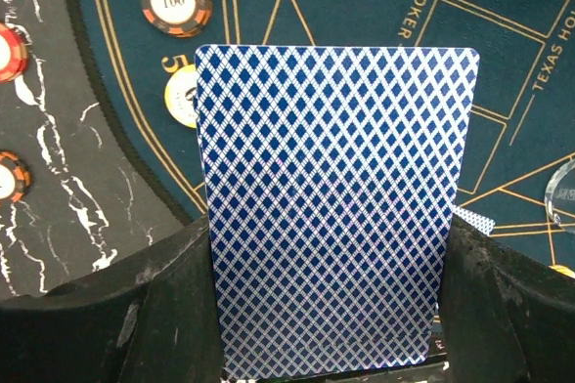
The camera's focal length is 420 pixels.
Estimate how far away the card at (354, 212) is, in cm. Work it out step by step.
True span ≈ 6.1 cm
Edge pixels: (209, 211), (451, 214)
Span in the image = √((451 - 209)² + (214 - 211)²) = 242 px
Depth = focal length × true span / span in the image = 420 × 6.1 / 242 = 10.6 cm
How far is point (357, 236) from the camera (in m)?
0.109
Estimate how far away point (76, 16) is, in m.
0.271
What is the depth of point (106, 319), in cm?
6.1
